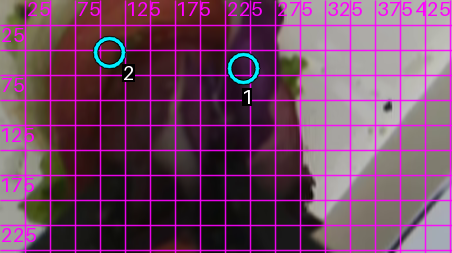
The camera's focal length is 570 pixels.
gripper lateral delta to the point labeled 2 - left by 0.6 in
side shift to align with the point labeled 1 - right by 0.6 in
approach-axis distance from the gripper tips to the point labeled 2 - 1.4 in
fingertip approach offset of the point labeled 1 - 0.5 in
